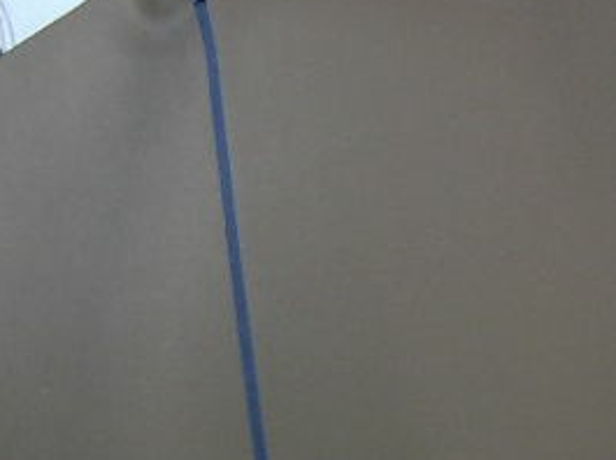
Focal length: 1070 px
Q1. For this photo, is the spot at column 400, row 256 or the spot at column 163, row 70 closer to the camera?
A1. The spot at column 400, row 256.

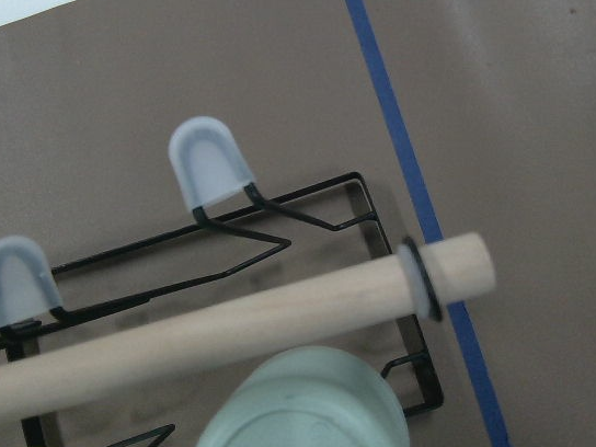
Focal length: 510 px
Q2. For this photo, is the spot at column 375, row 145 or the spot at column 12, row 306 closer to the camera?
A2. The spot at column 12, row 306.

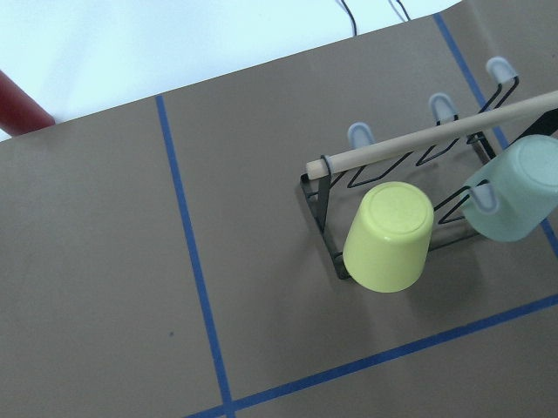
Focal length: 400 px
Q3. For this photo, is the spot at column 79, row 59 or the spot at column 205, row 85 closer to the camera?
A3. The spot at column 205, row 85.

